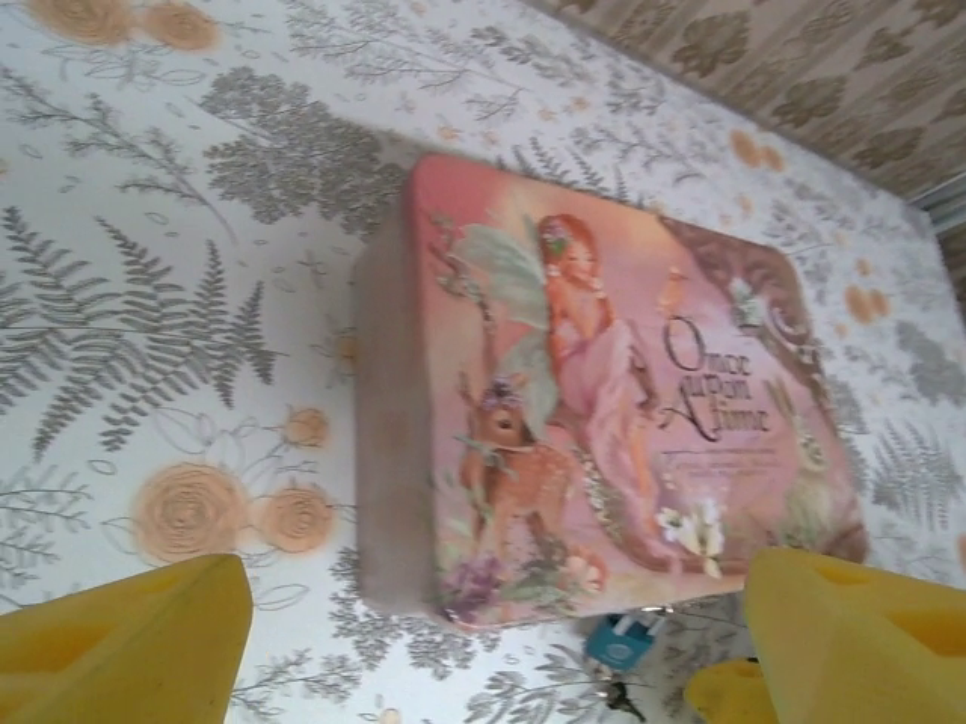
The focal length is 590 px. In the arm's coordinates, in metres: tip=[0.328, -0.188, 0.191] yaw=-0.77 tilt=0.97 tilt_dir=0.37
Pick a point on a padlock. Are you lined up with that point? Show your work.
Padlock: at (622, 641)
Spot straight below the gripper: (273, 598)
Gap right in the image ≈ 0.152 m
Gap up in the image ≈ -0.021 m
Image right, in the arm's axes = (cos(yaw), sin(yaw)) = (cos(-0.77), sin(-0.77)) = (0.718, -0.696)
Image up, in the arm's axes = (-sin(yaw), cos(yaw)) = (0.696, 0.718)
Move = gap right × image right + gap up × image up = 0.152 × (0.718, -0.696) + (-0.021) × (0.696, 0.718) = (0.095, -0.121) m
Target = tip + move = (0.328, -0.188) + (0.095, -0.121) = (0.423, -0.309) m
Length of the move = √(0.095² + (-0.121)²) = 0.154 m
Lined up (within 0.02 m)? 0.154 ≥ 0.02, so no
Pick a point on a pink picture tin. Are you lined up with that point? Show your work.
Pink picture tin: at (604, 379)
Spot straight below the gripper: (273, 598)
Gap right in the image ≈ 0.104 m
Gap up in the image ≈ 0.081 m
Image right, in the arm's axes = (cos(yaw), sin(yaw)) = (cos(-0.77), sin(-0.77)) = (0.718, -0.696)
Image up, in the arm's axes = (-sin(yaw), cos(yaw)) = (0.696, 0.718)
Move = gap right × image right + gap up × image up = 0.104 × (0.718, -0.696) + 0.081 × (0.696, 0.718) = (0.131, -0.014) m
Target = tip + move = (0.328, -0.188) + (0.131, -0.014) = (0.459, -0.202) m
Length of the move = √(0.131² + (-0.014)²) = 0.132 m
Lined up (within 0.02 m)? 0.132 ≥ 0.02, so no
